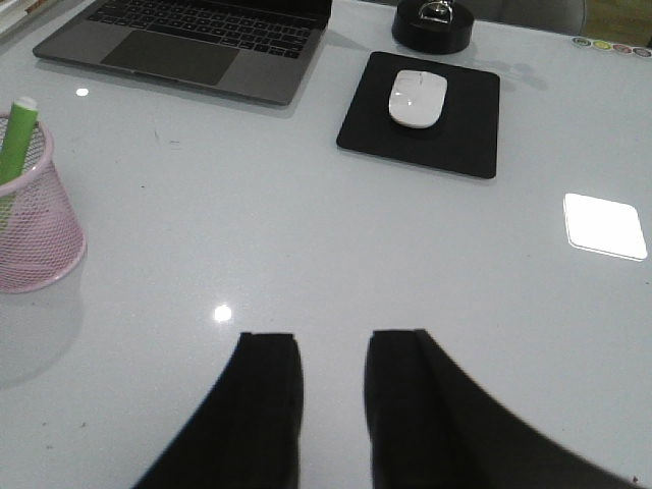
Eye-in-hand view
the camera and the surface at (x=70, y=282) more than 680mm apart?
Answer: No
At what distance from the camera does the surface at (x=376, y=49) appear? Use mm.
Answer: About 659mm
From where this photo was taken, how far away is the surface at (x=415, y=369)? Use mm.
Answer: About 94mm
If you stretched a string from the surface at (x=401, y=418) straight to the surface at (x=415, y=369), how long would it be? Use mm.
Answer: About 14mm
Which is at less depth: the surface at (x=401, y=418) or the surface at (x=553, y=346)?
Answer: The surface at (x=401, y=418)
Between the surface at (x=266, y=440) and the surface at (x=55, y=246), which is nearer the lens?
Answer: The surface at (x=266, y=440)
